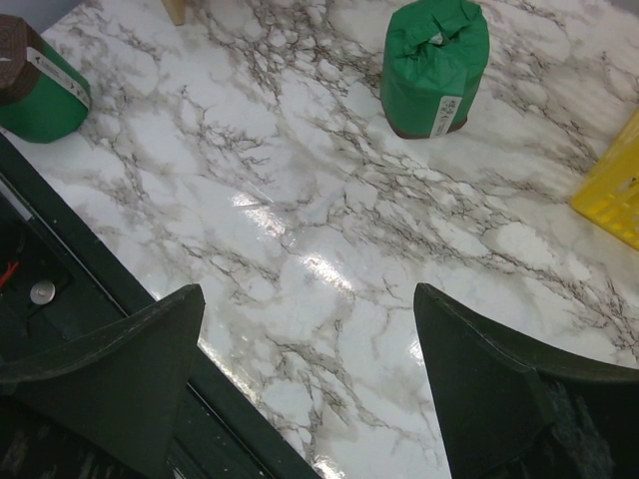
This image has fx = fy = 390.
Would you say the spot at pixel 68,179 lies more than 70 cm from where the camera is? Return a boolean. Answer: False
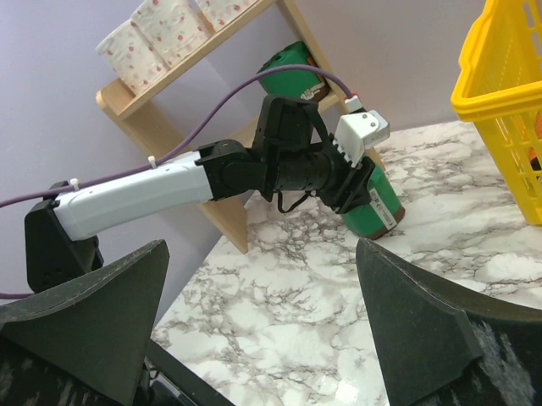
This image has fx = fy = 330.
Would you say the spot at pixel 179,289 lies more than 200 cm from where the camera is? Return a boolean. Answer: False
